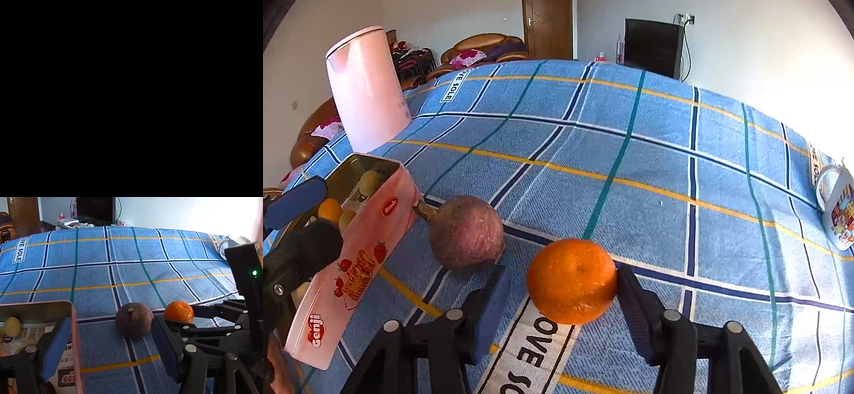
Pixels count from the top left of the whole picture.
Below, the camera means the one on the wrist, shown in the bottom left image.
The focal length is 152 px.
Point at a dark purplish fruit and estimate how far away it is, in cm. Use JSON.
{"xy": [134, 320], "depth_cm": 17.4}
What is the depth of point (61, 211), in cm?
276.5
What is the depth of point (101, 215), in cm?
166.5
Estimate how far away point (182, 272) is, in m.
0.331
